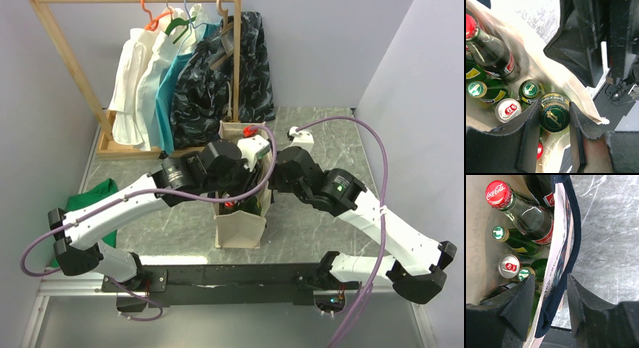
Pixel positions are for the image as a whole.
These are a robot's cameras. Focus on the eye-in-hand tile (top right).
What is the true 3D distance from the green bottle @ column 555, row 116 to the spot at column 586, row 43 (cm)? ~5.5 cm.
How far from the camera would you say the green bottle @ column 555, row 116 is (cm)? ~10.0 cm.
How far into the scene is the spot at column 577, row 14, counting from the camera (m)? ~0.080 m.
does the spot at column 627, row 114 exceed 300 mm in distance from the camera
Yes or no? Yes.
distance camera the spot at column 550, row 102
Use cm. ~13.5 cm.
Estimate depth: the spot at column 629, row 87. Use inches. ~18.2 in.
